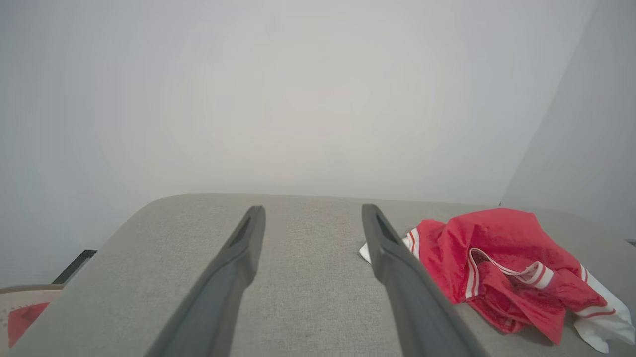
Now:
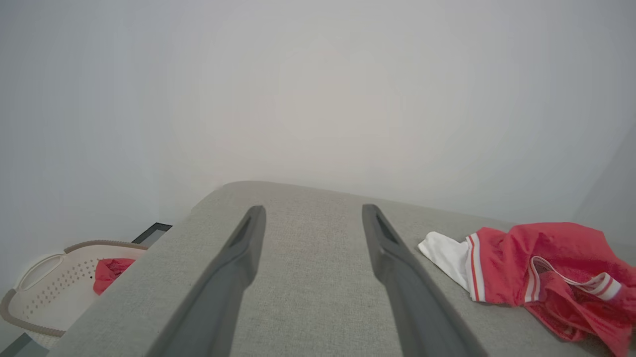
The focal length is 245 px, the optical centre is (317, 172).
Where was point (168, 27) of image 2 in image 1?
[52, 23]
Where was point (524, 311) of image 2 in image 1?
[466, 307]
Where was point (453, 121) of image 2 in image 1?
[391, 108]
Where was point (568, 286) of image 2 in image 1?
[505, 277]
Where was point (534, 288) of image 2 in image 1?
[474, 282]
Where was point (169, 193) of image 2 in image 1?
[92, 216]
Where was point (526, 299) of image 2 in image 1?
[467, 295]
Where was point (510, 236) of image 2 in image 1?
[446, 231]
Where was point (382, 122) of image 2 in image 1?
[320, 116]
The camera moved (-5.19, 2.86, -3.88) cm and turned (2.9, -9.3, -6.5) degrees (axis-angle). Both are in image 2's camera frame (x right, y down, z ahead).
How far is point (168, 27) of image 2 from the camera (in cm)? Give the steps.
In image 1: (52, 23)
Lens distortion: too large to triangulate
Depth ~ 59.7 cm
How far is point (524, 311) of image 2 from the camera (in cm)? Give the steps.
In image 1: (466, 307)
Lens distortion: too large to triangulate
Depth ~ 29.5 cm
